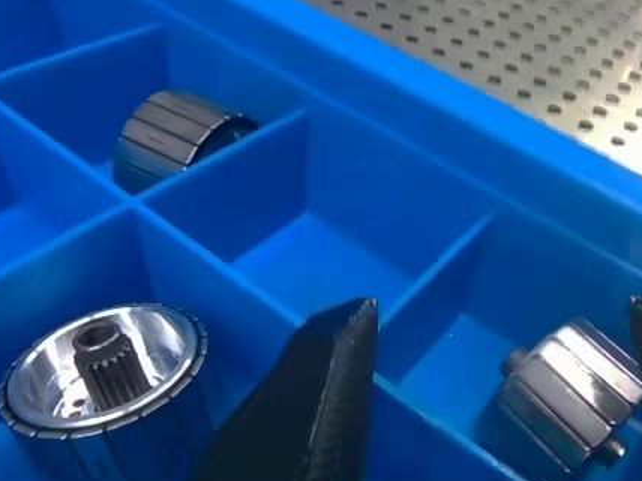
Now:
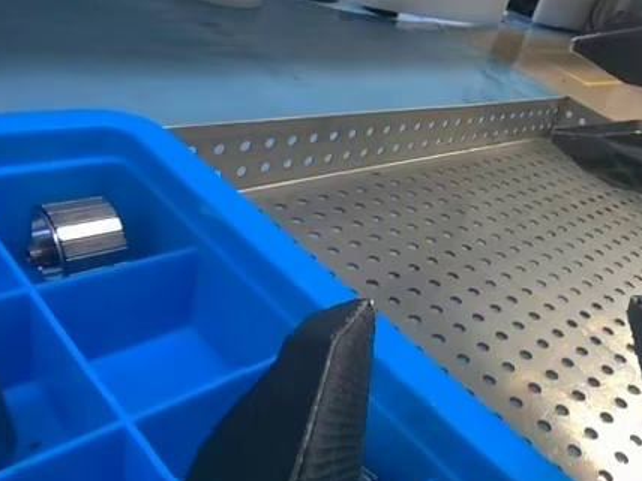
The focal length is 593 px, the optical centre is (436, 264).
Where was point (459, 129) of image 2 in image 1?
out of view
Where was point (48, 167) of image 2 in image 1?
out of view
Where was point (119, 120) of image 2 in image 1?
out of view
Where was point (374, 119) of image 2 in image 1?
out of view
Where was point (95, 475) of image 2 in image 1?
out of view
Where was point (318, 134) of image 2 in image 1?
out of view
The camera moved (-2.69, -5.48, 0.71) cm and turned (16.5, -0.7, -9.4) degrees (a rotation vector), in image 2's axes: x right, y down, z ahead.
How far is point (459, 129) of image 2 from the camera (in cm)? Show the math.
Same point in image 1: out of view, so can't triangulate
Depth by eye ≈ 44.5 cm
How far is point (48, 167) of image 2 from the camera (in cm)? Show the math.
Same point in image 1: out of view, so can't triangulate
Depth by eye ≈ 20.0 cm
